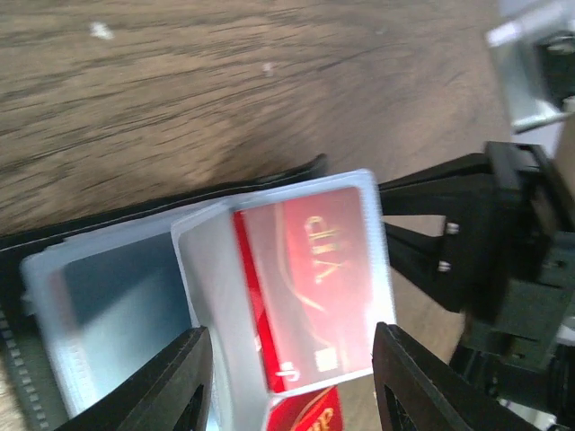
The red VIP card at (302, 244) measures 2 inches across.
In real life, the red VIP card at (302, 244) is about 3 inches long.
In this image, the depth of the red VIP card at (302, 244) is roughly 6 inches.
